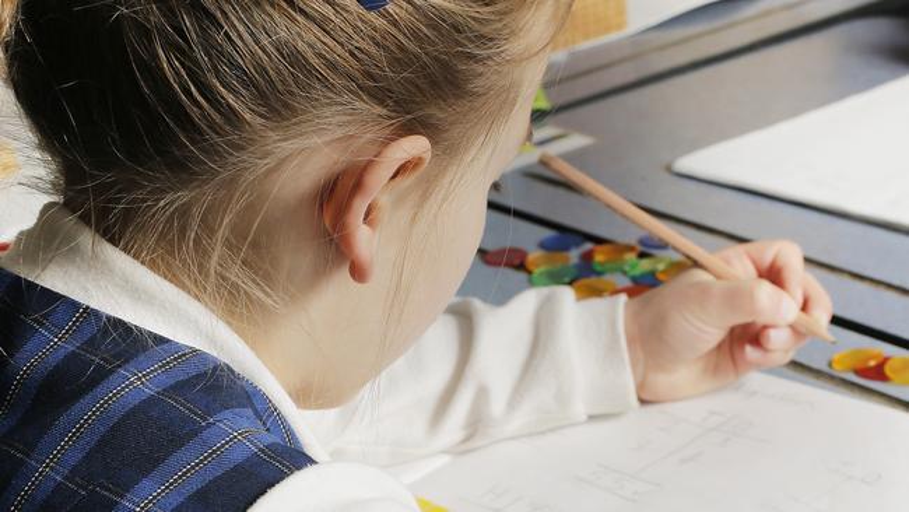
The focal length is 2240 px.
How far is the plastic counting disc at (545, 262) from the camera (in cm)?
107.9
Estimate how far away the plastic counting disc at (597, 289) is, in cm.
104.4
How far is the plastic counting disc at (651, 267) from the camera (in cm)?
105.7
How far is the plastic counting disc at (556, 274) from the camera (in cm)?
106.2
